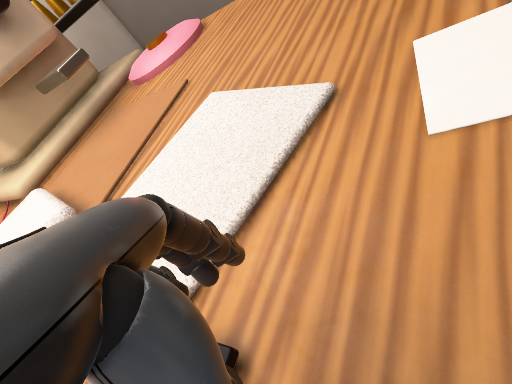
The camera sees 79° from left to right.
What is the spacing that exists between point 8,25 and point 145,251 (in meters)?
1.434

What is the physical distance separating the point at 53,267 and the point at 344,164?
35.2 centimetres

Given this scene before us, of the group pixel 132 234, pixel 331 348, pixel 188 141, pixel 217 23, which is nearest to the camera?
pixel 132 234

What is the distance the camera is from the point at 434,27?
0.451m

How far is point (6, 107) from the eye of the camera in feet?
3.810

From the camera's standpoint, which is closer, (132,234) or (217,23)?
(132,234)

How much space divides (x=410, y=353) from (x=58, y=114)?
1493 mm

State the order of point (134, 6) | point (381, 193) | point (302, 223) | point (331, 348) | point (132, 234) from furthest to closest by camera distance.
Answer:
point (134, 6), point (302, 223), point (381, 193), point (331, 348), point (132, 234)

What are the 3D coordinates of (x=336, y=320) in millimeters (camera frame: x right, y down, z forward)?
(70, 112, 273)

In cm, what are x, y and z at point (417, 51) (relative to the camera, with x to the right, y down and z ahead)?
(22.4, -19.5, 43.4)

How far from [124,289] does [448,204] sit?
0.954 feet

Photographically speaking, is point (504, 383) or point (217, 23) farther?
point (217, 23)

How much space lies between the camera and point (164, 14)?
2105 mm

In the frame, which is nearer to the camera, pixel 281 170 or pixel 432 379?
pixel 432 379

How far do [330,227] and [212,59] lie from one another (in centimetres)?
76.1

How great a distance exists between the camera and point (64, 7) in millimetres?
1389

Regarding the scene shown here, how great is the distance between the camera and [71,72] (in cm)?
99.9

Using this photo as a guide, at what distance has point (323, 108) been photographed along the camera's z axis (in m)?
0.476

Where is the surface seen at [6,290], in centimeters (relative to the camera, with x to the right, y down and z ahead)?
(-4.6, 1.8, 5.7)

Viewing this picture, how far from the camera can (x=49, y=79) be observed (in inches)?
40.03

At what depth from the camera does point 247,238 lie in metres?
0.393

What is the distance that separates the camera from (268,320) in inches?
12.12

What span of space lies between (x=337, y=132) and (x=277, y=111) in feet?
0.402
